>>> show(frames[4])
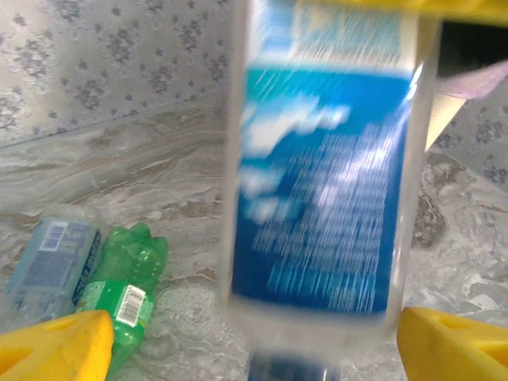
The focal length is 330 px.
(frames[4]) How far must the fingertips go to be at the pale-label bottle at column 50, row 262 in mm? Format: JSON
{"result_mm": 256}

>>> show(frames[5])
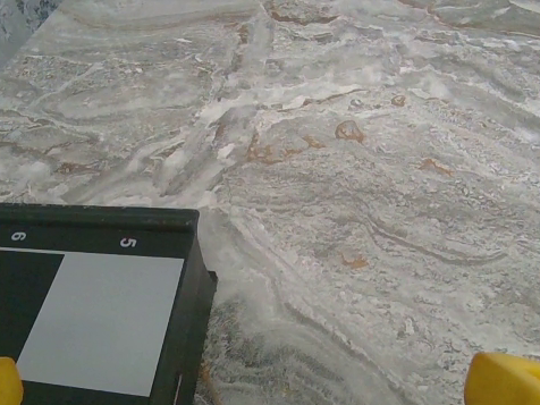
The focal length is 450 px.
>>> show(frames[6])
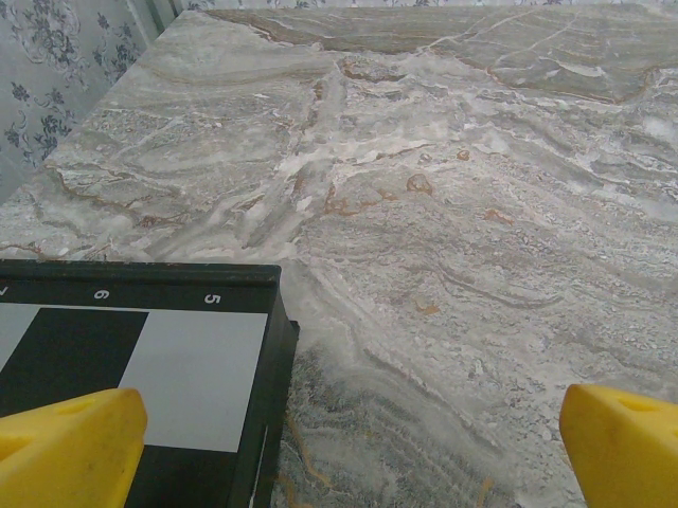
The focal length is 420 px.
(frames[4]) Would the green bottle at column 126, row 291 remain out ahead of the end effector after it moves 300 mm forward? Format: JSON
{"result": false}

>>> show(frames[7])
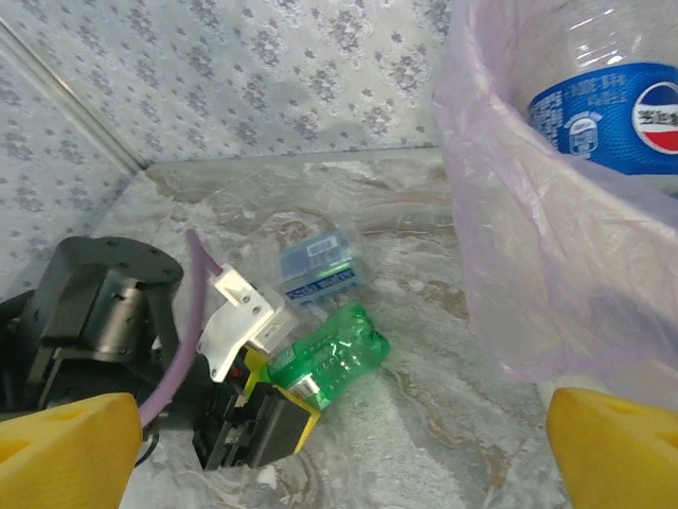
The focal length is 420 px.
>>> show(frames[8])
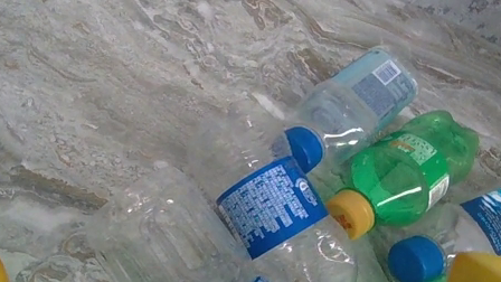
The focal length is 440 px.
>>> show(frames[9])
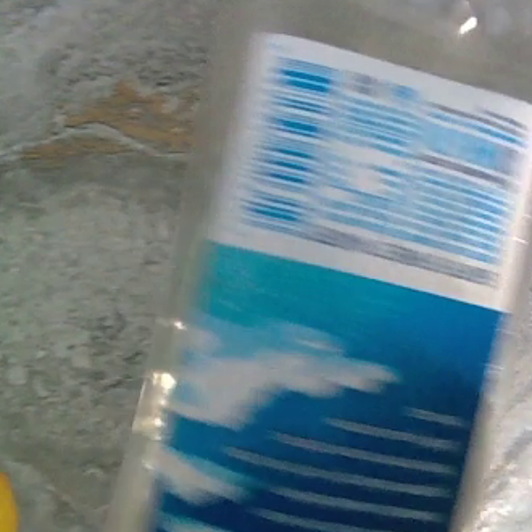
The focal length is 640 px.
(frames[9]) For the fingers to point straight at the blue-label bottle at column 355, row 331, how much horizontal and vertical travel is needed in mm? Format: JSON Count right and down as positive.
{"right_mm": 10, "down_mm": -32}

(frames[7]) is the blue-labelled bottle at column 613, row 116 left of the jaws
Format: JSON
{"result": false}

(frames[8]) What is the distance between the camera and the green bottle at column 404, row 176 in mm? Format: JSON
{"result_mm": 295}

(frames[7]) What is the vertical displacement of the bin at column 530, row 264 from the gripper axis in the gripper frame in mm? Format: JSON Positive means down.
{"down_mm": -23}

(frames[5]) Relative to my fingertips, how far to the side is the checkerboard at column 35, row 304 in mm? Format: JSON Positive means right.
{"right_mm": -60}

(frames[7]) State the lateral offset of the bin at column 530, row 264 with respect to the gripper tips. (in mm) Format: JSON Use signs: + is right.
{"right_mm": 49}

